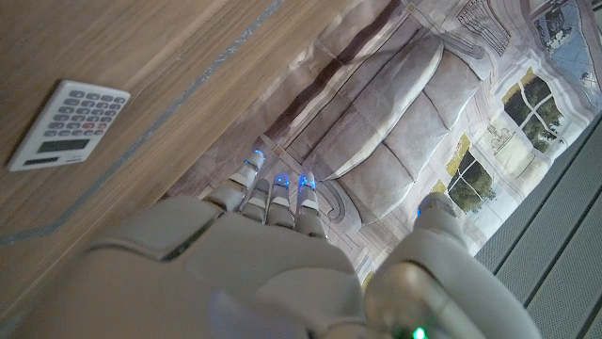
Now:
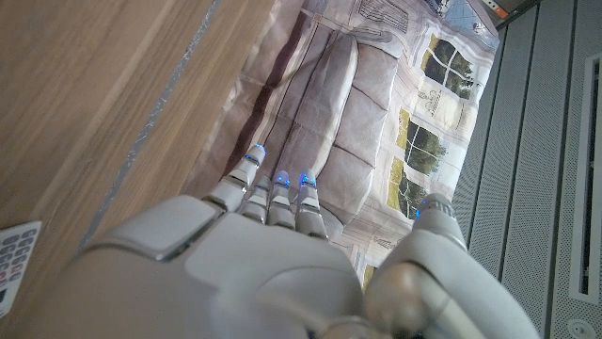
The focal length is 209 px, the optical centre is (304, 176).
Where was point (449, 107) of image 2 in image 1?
[516, 153]
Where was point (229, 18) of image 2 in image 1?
out of view
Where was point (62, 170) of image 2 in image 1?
[158, 57]
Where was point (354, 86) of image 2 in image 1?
[424, 91]
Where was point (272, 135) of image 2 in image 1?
[326, 109]
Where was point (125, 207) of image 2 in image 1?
[185, 119]
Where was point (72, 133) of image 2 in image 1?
[177, 25]
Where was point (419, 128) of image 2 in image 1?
[474, 161]
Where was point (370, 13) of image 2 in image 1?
[468, 22]
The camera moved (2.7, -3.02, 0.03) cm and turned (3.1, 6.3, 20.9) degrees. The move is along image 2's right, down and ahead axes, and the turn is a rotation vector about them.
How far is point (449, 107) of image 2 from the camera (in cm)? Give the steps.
Match in image 1: (516, 153)
Lens distortion: small
With the camera's turn undone = (516, 153) rotated by (-3.1, -6.3, -20.9) degrees = (455, 103)
Parallax in x = 455 - 449 = 6 px, too small to triangulate
Estimated depth ~ 80.1 cm
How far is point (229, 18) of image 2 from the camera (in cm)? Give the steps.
Match in image 1: out of view, so can't triangulate
Estimated depth ~ 38.7 cm
